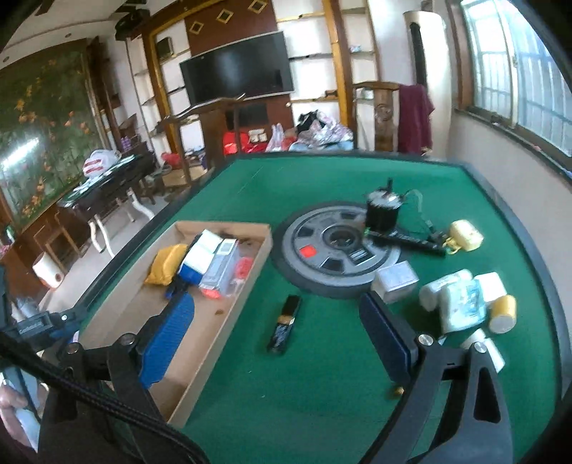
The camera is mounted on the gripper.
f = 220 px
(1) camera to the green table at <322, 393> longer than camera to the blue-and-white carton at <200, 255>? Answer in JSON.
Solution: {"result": false}
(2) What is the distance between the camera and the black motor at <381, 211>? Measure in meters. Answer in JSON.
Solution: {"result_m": 0.301}
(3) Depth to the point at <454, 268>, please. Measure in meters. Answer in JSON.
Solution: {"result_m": 0.239}
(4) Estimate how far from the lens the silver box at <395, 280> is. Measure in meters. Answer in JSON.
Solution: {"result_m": 0.215}
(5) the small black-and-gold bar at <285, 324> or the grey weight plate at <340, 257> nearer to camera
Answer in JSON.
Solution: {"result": "small black-and-gold bar"}
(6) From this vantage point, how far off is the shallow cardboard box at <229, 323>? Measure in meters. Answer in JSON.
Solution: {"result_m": 0.223}
